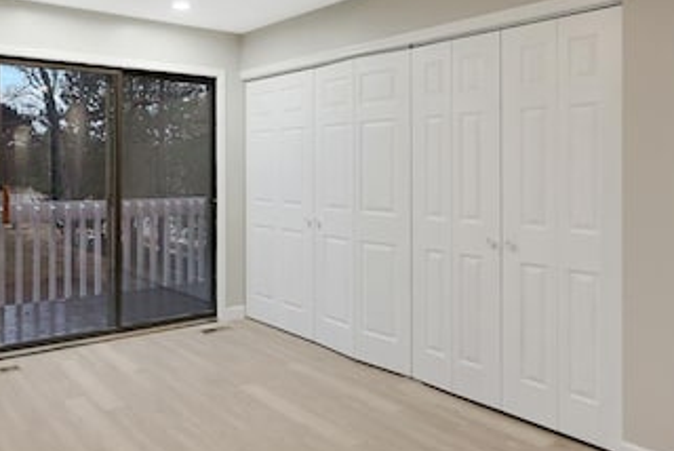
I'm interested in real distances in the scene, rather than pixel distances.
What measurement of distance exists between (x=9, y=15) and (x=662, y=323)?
4.28m

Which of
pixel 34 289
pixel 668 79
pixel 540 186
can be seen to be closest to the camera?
pixel 668 79

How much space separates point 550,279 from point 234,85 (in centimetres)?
313

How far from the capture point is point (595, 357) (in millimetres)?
3070

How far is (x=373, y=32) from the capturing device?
3944 millimetres

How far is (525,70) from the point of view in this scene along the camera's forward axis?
10.5 ft

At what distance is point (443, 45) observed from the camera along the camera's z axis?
3555 mm

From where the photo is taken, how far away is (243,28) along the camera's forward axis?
4.86 m

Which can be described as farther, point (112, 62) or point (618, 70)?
point (112, 62)

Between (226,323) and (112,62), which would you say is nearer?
(112,62)

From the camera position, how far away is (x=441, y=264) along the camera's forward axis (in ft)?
12.1

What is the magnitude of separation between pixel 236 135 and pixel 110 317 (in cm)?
186

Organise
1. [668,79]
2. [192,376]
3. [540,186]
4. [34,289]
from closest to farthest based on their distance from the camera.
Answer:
[668,79] < [540,186] < [192,376] < [34,289]

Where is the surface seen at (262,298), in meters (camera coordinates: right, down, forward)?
(-0.67, 0.61, 5.09)

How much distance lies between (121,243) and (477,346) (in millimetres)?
2762

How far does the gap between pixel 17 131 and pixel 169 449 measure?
2.58 m

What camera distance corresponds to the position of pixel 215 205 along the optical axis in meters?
5.06

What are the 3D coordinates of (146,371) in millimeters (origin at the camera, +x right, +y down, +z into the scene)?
(-1269, 949, 3825)

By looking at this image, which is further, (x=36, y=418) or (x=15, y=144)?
(x=15, y=144)

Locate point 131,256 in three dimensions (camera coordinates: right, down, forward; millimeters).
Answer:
(-1747, 248, 4804)

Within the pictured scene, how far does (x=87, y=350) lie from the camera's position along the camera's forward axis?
419 cm

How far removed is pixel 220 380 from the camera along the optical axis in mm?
3748

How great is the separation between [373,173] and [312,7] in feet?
4.48
